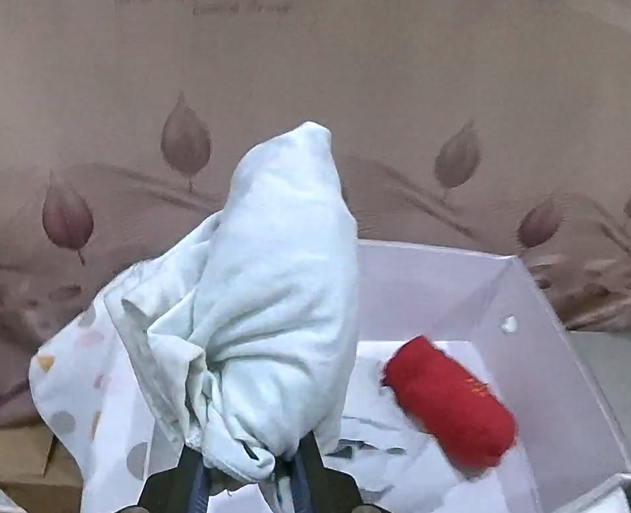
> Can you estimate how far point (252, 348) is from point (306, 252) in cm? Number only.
3.0
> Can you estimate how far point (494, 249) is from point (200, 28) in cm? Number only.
45.7
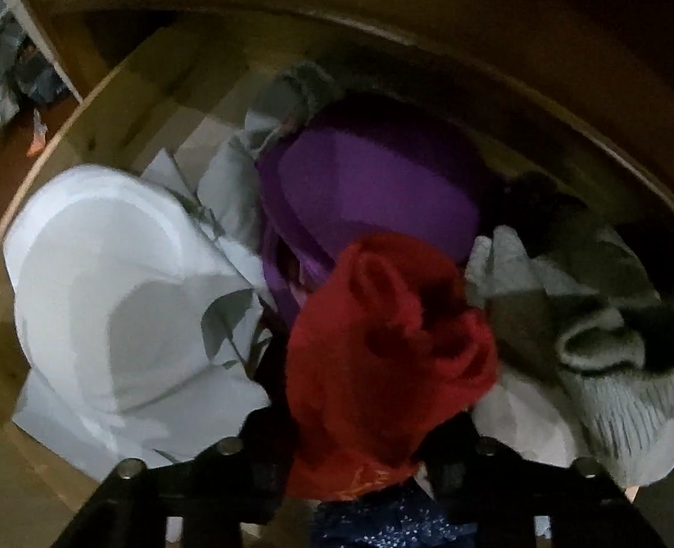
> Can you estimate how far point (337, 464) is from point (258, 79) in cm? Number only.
22.2
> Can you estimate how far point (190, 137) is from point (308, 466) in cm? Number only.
19.0
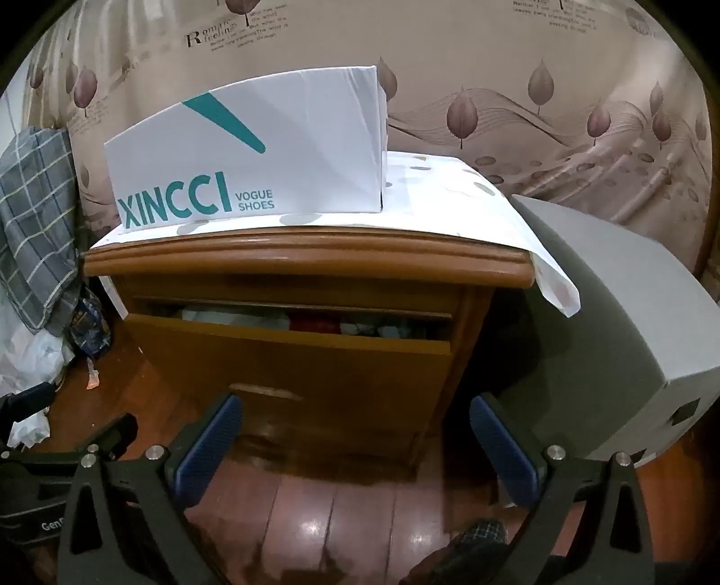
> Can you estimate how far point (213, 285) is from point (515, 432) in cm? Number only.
25.8
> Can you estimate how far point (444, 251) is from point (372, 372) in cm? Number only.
14.0
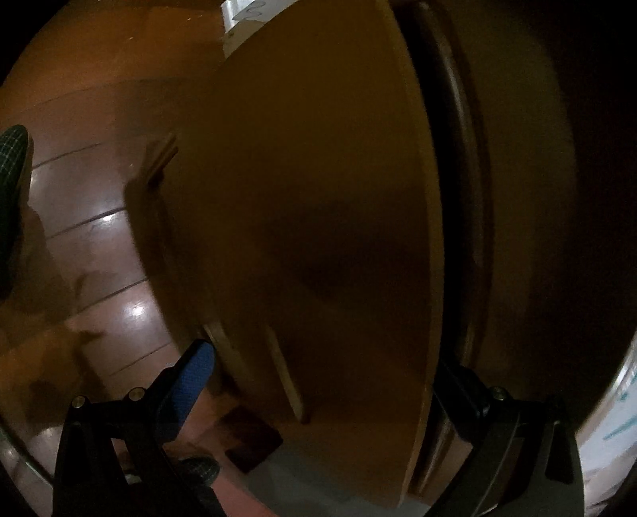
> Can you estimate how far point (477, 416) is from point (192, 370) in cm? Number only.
10.5
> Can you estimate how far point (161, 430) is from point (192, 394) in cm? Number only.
2.6
